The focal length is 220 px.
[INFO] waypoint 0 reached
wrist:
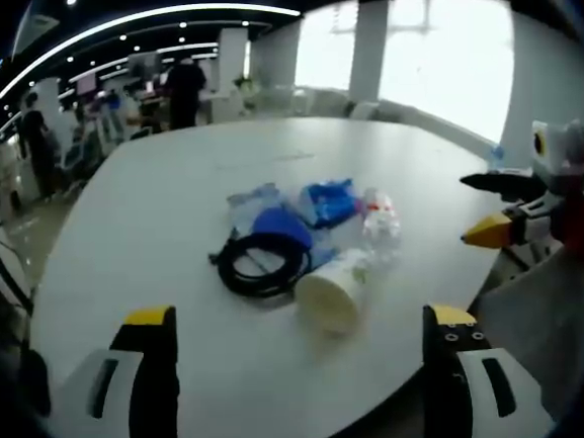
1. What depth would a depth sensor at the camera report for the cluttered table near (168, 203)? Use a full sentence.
The cluttered table near (168, 203) has a depth from the camera of 384 mm.
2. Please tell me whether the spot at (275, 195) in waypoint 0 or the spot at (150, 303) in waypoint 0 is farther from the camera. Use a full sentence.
When the spot at (275, 195) in waypoint 0 and the spot at (150, 303) in waypoint 0 are compared by camera distance, the farther is the spot at (275, 195) in waypoint 0.
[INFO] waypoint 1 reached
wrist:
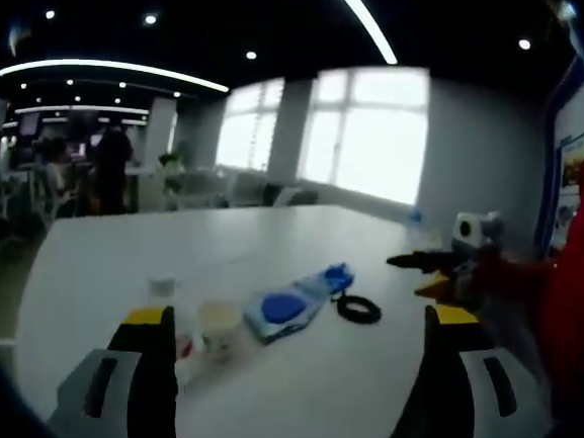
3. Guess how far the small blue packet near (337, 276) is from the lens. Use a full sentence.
The small blue packet near (337, 276) sits 598 mm from the camera.
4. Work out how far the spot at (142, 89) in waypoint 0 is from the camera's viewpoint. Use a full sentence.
The distance between the lens and the spot at (142, 89) in waypoint 0 is 2118 mm.
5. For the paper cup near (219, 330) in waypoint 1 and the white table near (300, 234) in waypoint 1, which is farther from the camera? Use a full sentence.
Of the paper cup near (219, 330) in waypoint 1 and the white table near (300, 234) in waypoint 1, the more remote from the camera is the white table.
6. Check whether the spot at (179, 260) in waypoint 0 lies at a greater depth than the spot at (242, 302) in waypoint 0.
yes
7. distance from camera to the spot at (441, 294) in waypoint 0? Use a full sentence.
The camera sees the spot at (441, 294) in waypoint 0 at a depth of 242 mm.
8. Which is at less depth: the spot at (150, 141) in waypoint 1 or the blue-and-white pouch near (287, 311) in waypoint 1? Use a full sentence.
Between the spot at (150, 141) in waypoint 1 and the blue-and-white pouch near (287, 311) in waypoint 1, the lens is nearest to the blue-and-white pouch near (287, 311) in waypoint 1.
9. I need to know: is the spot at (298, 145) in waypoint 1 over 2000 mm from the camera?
yes
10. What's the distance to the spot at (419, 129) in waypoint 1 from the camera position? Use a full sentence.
From the look of it, the spot at (419, 129) in waypoint 1 is 1993 mm from the camera.
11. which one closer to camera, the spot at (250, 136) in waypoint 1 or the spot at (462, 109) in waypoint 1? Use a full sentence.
Depth-wise, of the spot at (250, 136) in waypoint 1 and the spot at (462, 109) in waypoint 1, the nearer is the spot at (462, 109) in waypoint 1.
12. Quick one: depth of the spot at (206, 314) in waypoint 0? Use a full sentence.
The z-distance from the camera to the spot at (206, 314) in waypoint 0 is 214 mm.
